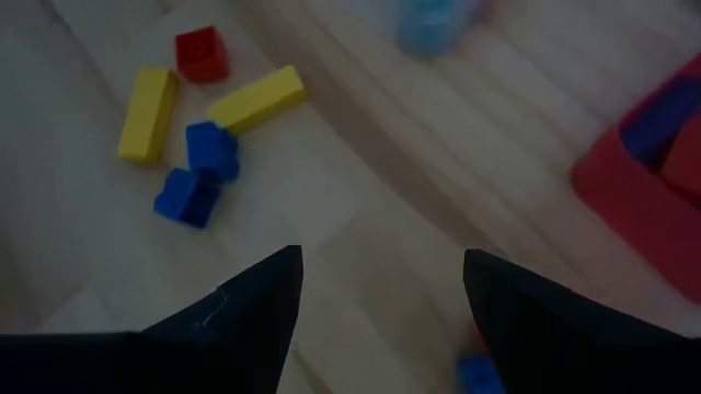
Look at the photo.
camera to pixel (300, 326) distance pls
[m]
Approximately 0.227m.
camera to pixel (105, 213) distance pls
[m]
Approximately 0.260m.
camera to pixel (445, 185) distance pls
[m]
Approximately 0.242m.
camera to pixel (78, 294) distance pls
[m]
Approximately 0.246m.
